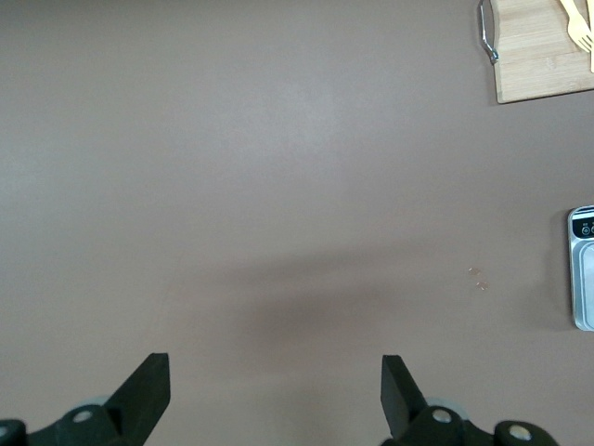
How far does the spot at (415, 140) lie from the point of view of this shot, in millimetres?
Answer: about 563 millimetres
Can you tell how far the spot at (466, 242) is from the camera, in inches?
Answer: about 22.9 inches
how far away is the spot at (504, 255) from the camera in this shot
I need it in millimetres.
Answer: about 584 millimetres
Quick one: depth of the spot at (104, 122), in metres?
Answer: about 0.572 metres
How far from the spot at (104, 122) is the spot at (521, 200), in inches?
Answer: about 26.7 inches
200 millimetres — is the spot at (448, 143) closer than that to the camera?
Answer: nope
